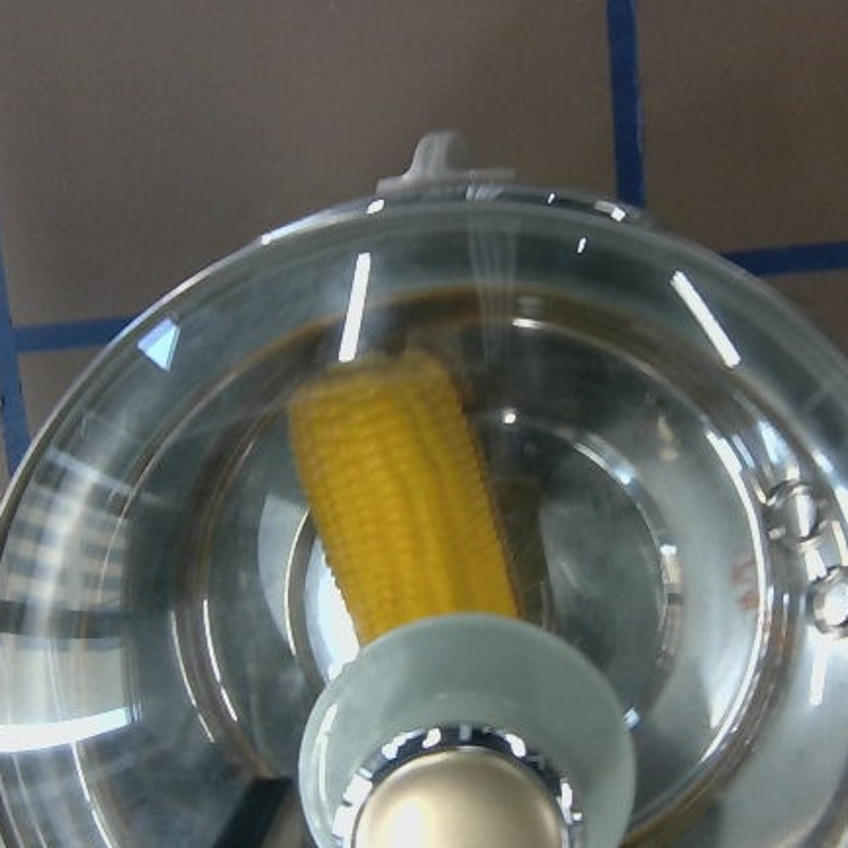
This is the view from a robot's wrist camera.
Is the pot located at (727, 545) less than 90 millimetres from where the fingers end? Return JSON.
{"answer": false}
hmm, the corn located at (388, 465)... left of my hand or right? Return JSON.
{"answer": "left"}
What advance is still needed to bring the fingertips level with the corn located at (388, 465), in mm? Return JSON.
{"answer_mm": 91}
